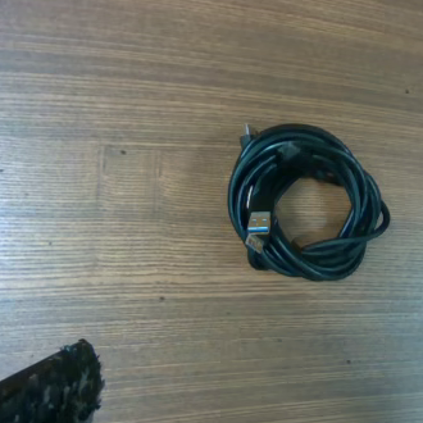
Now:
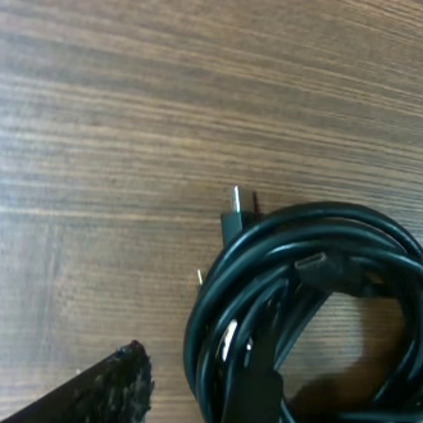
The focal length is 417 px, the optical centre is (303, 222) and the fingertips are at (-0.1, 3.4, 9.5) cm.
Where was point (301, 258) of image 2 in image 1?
[280, 147]
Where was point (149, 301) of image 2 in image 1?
[206, 189]
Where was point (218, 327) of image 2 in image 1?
[243, 189]
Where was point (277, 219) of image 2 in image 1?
[268, 132]
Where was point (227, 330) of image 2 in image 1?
[248, 190]
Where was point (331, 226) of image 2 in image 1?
[296, 133]
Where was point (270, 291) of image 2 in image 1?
[268, 169]
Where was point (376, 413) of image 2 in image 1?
[334, 240]
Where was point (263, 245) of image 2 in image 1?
[261, 144]
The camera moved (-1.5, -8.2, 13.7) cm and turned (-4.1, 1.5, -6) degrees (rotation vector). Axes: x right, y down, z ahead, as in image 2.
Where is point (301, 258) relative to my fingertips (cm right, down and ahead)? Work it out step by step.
Same point in image 1: (280, 147)
Lens distortion: small
Corrected for the turn = (280, 147) rotated by (4.1, -1.5, 6) degrees = (278, 113)
Disparity in y = 113 - 258 = -145 px
Pixels from centre = 113 - 222 = -109 px
Depth = (focal length * move down - pixels from centre * move ahead) / disparity = (417 * (-8.2) - (-109) * 13.7) / (-145) = (-3419.4 - (-1493.3)) / (-145) = -1926.1 / (-145) = 13.3 cm
Right of the camera = (x - centre x) * depth / focal length = (301 - 303) * 13.3 / 417 = -0.1 cm
Down from the camera = (y - centre y) * depth / focal length = (258 - 222) * 13.3 / 417 = 1.1 cm
From the fingertips = (right, down, depth) - fingertips = (-0.1, 1.1, 13.3) - (-0.1, 3.4, 9.5) = (0.0, -2.3, 3.8) cm
Between the fingers? no
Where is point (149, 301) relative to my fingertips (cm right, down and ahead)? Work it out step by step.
Same point in image 1: (206, 189)
Lens distortion: small
Corrected for the turn = (206, 189) rotated by (4.1, -1.5, 6) degrees = (199, 148)
Disparity in y = 148 - 301 = -153 px
Pixels from centre = 148 - 222 = -74 px
Depth = (focal length * move down - pixels from centre * move ahead) / disparity = (417 * (-8.2) - (-74) * 13.7) / (-153) = (-3419.4 - (-1013.8)) / (-153) = -2405.6 / (-153) = 15.7 cm
Right of the camera = (x - centre x) * depth / focal length = (149 - 303) * 15.7 / 417 = -5.8 cm
Down from the camera = (y - centre y) * depth / focal length = (301 - 222) * 15.7 / 417 = 3.0 cm
From the fingertips = (right, down, depth) - fingertips = (-5.8, 3.0, 15.7) - (-0.1, 3.4, 9.5) = (-5.7, -0.4, 6.2) cm
Between the fingers? no
